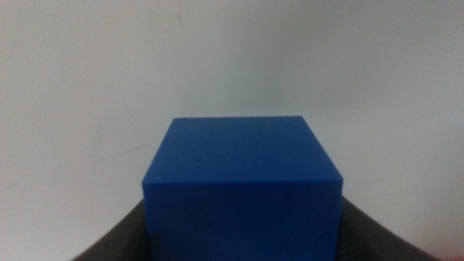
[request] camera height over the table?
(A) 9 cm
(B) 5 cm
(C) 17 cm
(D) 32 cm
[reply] C
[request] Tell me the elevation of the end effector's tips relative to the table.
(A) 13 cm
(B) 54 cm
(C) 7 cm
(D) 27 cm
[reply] C
